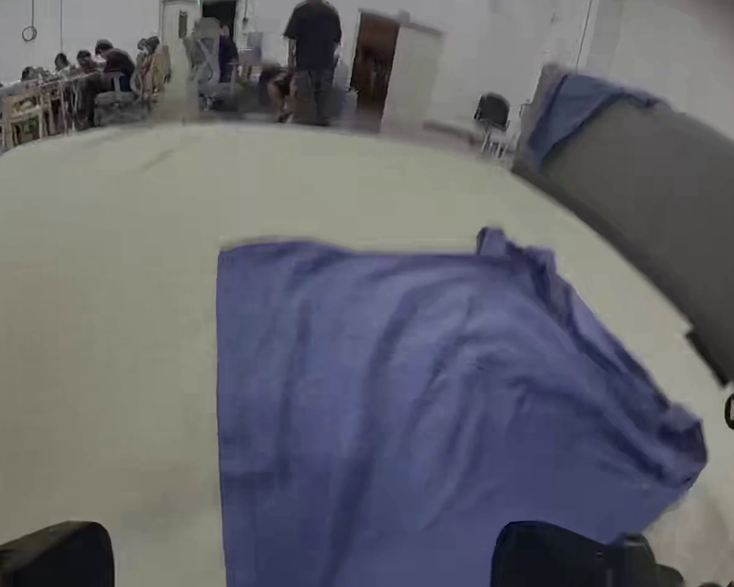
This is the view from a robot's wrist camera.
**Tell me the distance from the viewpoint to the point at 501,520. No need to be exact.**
211mm

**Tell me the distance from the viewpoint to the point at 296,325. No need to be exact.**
322mm

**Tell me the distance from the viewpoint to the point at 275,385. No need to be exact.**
260mm

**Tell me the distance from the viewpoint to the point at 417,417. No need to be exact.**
269mm

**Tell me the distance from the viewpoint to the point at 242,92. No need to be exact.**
3488mm

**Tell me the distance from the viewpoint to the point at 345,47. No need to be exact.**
5768mm

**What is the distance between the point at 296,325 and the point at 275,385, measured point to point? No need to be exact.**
75mm

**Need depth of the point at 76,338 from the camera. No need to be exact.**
239mm

